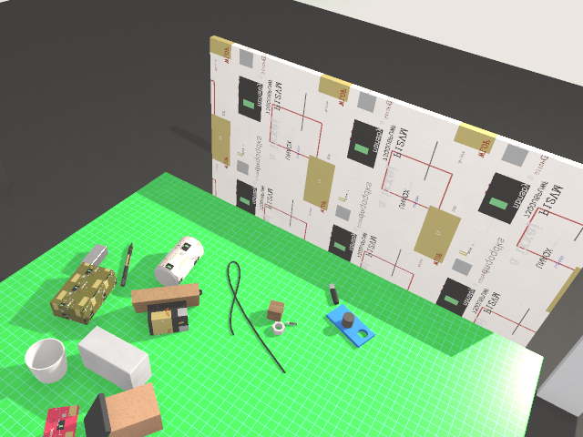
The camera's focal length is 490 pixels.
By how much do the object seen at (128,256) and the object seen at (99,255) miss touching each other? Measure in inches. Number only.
1.8
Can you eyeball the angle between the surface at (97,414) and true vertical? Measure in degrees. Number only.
29
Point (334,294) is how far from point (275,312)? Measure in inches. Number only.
6.3
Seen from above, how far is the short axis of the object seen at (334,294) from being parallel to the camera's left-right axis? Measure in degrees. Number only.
14
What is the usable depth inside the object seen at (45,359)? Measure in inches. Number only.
2.2
